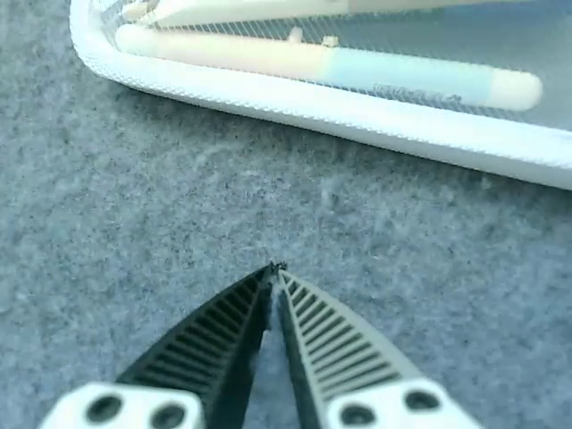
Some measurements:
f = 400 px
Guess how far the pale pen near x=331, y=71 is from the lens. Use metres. 0.132 m
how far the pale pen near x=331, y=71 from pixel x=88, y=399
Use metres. 0.111 m
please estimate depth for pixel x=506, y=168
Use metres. 0.117 m
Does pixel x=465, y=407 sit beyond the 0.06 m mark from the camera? yes
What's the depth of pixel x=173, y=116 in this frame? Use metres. 0.153 m
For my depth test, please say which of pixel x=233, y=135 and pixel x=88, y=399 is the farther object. pixel x=233, y=135
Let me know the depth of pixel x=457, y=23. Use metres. 0.132 m
